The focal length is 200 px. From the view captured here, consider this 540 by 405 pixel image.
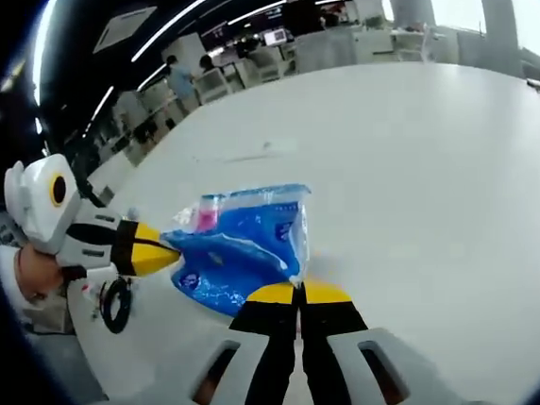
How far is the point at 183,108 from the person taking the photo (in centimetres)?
332.8

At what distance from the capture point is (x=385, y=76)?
44.4 cm

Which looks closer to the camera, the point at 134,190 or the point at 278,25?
the point at 134,190

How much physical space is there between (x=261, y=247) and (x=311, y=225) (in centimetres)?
10.4

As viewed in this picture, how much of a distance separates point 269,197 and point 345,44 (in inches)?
54.38

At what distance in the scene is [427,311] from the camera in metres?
0.110

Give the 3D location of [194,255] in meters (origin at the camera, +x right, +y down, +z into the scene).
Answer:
(-0.067, 0.047, 0.164)

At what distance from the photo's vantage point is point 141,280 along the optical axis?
26.8 cm

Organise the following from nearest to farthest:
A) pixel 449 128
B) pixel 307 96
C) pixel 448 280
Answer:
1. pixel 448 280
2. pixel 449 128
3. pixel 307 96

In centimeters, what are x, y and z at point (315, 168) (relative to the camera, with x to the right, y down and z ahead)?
(6.6, -4.9, 28.2)

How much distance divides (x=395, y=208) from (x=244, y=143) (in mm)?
340

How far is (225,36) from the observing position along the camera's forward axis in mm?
2420

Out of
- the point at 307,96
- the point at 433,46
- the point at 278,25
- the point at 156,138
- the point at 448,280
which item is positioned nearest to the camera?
the point at 448,280

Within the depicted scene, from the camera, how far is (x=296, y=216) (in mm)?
136

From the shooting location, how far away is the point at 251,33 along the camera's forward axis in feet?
7.699

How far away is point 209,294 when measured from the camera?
0.154 meters

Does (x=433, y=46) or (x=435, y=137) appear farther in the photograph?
(x=433, y=46)

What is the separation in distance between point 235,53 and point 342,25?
8.512 feet

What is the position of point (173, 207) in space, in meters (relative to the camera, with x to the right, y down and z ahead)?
(-0.196, 0.012, 0.371)

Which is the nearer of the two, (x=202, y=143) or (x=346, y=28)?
(x=202, y=143)

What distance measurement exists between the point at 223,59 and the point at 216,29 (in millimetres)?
611

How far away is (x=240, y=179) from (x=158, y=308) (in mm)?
247

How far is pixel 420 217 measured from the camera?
0.167m
